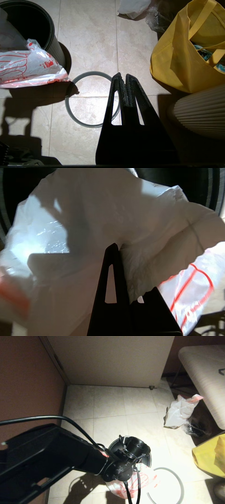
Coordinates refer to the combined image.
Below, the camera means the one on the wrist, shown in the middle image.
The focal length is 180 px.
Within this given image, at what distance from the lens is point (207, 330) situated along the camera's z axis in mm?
612

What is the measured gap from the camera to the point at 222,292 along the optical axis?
1.873 feet

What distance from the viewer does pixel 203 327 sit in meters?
0.607

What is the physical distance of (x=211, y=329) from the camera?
614 millimetres

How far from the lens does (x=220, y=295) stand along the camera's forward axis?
22.58 inches

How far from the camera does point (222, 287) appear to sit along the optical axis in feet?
1.855

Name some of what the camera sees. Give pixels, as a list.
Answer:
- new bag (92,224)

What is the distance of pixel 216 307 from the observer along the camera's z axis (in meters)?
0.588
